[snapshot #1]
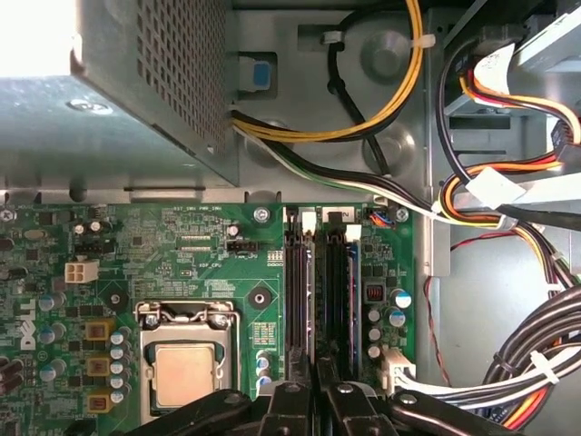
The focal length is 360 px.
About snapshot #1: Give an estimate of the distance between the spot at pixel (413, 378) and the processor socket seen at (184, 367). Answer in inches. 4.4 inches
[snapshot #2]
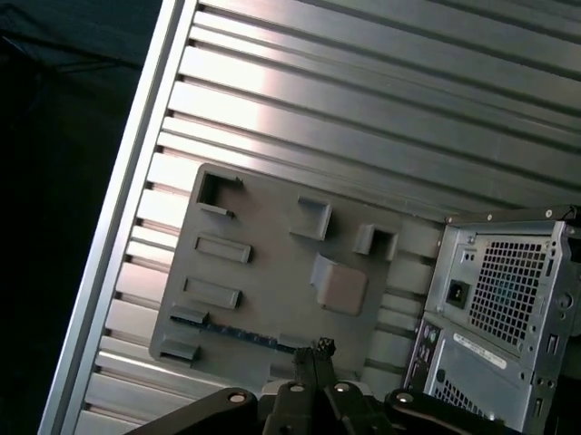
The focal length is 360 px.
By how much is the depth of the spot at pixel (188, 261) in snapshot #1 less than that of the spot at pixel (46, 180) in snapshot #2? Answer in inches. 39.6 inches
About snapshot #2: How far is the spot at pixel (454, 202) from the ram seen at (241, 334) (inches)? 10.3 inches
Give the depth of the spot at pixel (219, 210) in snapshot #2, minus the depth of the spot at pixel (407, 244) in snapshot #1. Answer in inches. 5.5 inches
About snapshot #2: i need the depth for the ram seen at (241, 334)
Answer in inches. 14.0 inches
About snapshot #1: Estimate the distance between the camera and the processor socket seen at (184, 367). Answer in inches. 7.1 inches
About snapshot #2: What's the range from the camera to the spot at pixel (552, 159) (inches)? 15.1 inches
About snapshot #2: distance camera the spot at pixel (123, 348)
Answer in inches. 14.6 inches
